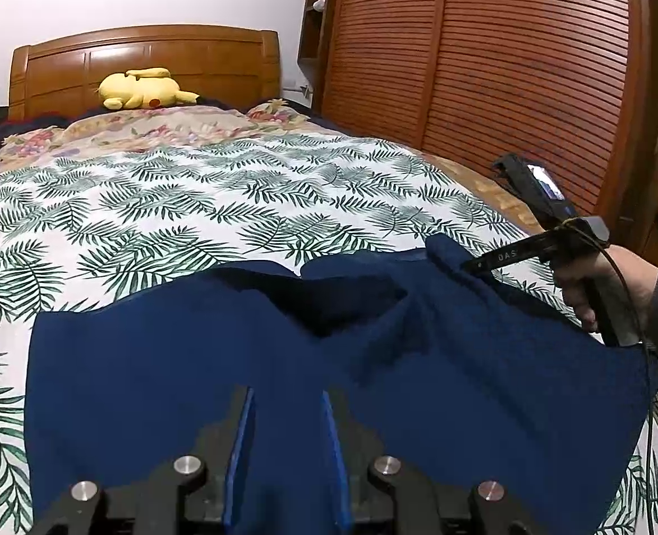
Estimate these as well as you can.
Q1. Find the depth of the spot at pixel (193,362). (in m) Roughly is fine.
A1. 0.21 m

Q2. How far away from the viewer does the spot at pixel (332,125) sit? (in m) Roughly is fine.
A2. 1.41 m

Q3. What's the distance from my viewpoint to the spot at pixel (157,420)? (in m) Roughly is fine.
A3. 0.16 m

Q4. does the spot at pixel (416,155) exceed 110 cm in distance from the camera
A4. no

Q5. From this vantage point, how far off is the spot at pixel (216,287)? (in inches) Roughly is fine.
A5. 11 in

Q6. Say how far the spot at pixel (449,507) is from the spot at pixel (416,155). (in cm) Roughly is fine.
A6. 85 cm

